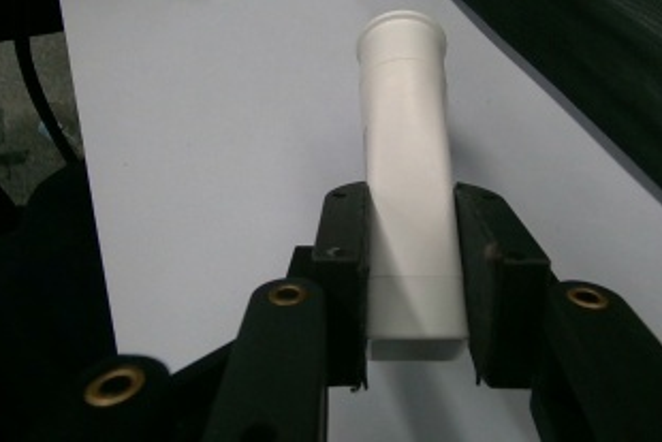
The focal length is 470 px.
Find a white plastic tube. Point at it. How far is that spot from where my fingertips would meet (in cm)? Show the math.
Where the fingertips would meet: pixel (401, 212), depth ≈ 11.2 cm
White plastic tube: pixel (417, 304), depth ≈ 8.4 cm
Forward = object depth - fingertip depth = 8.4 - 11.2 = -2.8 cm
Right of the fingertips ≈ 0.1 cm
Down from the fingertips ≈ 1.5 cm
Total distance = sqrt(forward^2 + right^2 + down^2) = sqrt((-2.8)^2 + 0.1^2 + 1.5^2) = 3.2 cm
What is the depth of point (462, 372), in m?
0.120
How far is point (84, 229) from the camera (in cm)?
26.4
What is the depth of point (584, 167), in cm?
15.3
